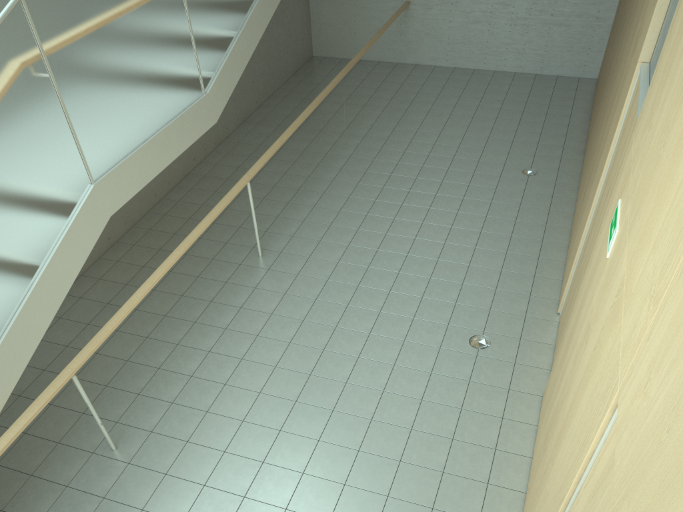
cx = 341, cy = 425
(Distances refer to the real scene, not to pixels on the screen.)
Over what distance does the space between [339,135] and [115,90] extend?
470cm

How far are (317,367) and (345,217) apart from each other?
243 cm

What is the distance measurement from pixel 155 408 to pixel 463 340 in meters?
2.70

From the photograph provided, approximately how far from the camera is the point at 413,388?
4.66 metres

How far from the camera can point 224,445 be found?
4.35 m

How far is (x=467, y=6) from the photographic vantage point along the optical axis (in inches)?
338

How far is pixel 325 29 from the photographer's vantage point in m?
9.46

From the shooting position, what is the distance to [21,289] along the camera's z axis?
11.0 feet

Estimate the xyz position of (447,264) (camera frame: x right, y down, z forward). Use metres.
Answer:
(1.08, -1.64, 5.76)

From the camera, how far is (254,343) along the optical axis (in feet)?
16.7

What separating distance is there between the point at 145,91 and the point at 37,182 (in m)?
1.20

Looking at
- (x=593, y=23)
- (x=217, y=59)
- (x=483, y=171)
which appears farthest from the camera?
(x=593, y=23)

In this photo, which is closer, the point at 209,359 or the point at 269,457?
the point at 269,457

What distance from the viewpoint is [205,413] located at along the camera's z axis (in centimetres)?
458

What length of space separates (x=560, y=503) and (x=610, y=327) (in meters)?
0.75

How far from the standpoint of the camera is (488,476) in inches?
161

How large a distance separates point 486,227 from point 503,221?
23cm

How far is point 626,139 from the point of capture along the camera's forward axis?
137 inches

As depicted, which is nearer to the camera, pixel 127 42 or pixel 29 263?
pixel 29 263

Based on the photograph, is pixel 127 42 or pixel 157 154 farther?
pixel 157 154

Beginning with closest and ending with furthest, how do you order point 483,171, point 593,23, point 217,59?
point 217,59 < point 483,171 < point 593,23

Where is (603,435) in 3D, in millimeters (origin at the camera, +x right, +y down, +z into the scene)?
(919, 33, 1983)

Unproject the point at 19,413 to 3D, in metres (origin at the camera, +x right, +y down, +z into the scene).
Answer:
(-2.65, -0.10, 4.65)
